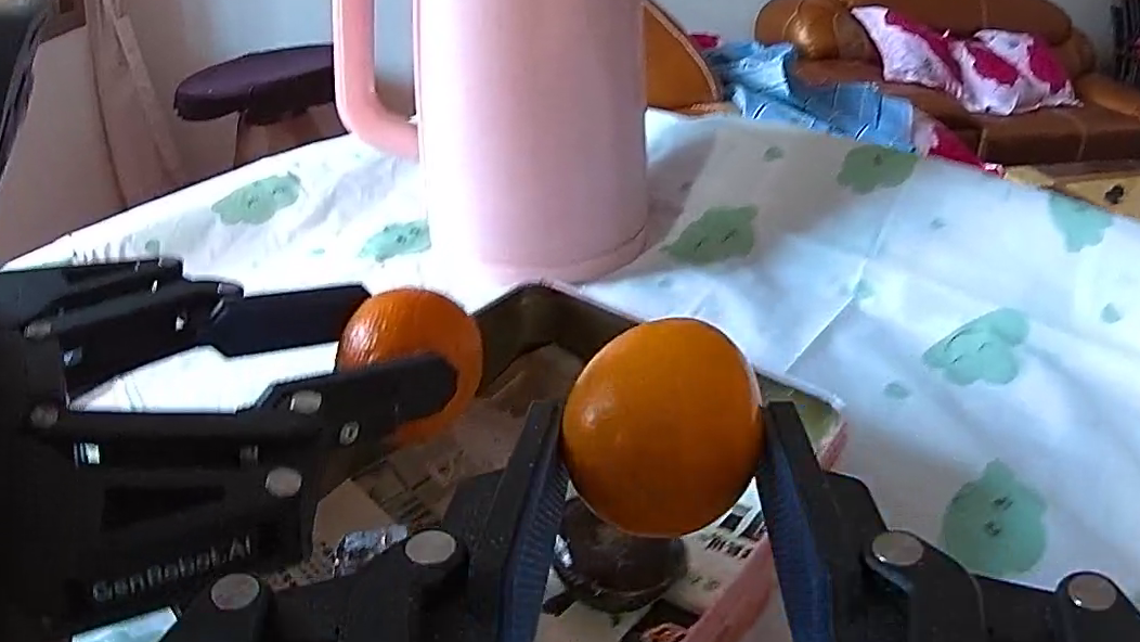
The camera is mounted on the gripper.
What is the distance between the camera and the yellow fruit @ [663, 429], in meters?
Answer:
0.102 meters
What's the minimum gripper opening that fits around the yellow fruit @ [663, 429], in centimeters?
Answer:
3.3 centimeters
